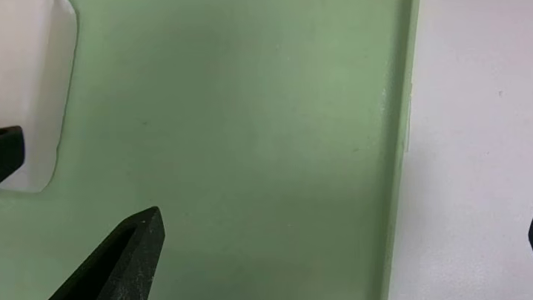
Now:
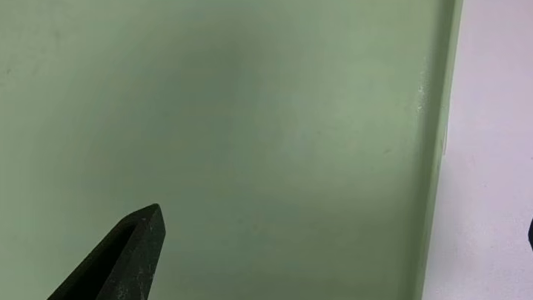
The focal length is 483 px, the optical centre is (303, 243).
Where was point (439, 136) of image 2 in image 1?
[402, 134]
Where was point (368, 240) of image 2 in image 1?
[339, 233]
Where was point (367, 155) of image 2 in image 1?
[335, 154]
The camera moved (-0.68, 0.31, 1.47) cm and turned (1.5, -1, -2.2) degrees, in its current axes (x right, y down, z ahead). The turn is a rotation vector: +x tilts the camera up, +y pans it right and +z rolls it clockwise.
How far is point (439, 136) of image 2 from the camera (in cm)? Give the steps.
Same point in image 1: (402, 134)
Lens distortion: small
With the camera's turn undone = (402, 134) rotated by (-1.5, 1, 2.2) degrees = (414, 151)
Parallax in x = 414 − 439 = -25 px
Pixels from centre = 414 − 303 = 111 px
Depth = (focal length × move right − pixels from centre × move ahead) ÷ parallax = (483 × (-0.68) − 111 × 1.47) ÷ (-25) = (-328.44 − 163.17) ÷ (-25) = -491.61 ÷ (-25) = 19.7 cm
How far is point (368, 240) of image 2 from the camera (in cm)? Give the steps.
Same point in image 1: (339, 233)
Lens distortion: small
With the camera's turn undone = (339, 233) rotated by (-1.5, 1, 2.2) degrees = (348, 247)
Parallax in x = 348 − 368 = -20 px
Pixels from centre = 348 − 303 = 45 px
Depth = (focal length × move right − pixels from centre × move ahead) ÷ parallax = (483 × (-0.68) − 45 × 1.47) ÷ (-20) = (-328.44 − 66.15) ÷ (-20) = -394.59 ÷ (-20) = 19.7 cm
